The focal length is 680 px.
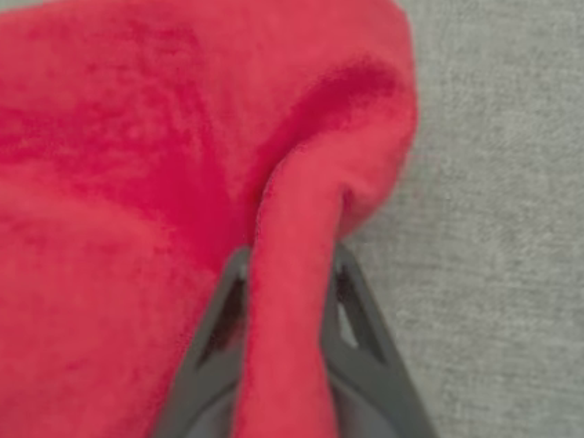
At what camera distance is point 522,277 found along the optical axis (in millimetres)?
130

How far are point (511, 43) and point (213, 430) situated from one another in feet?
0.44

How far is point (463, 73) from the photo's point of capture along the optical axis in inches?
6.50

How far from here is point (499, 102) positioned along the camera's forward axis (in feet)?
0.52

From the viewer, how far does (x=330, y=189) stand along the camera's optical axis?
0.334 ft

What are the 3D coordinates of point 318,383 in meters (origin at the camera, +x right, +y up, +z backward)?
(0.003, -0.019, -0.078)

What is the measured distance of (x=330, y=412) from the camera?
0.08 meters

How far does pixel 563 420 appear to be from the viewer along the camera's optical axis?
0.11 meters

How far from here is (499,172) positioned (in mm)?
146

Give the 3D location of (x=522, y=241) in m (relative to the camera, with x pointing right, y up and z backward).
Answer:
(0.045, -0.004, -0.135)

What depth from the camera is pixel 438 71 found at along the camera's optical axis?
16.5 centimetres

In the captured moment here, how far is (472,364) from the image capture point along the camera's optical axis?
12.0 centimetres

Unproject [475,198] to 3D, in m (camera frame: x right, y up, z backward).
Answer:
(0.037, 0.004, -0.142)
